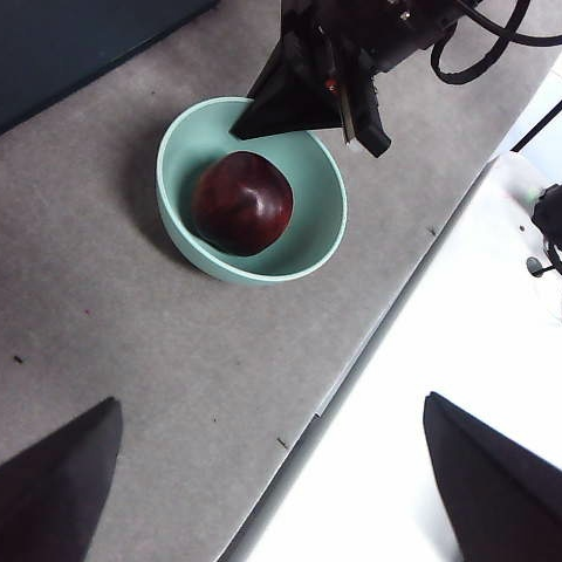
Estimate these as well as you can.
From the lens, the apple @ (244, 199) is about 12 inches away.
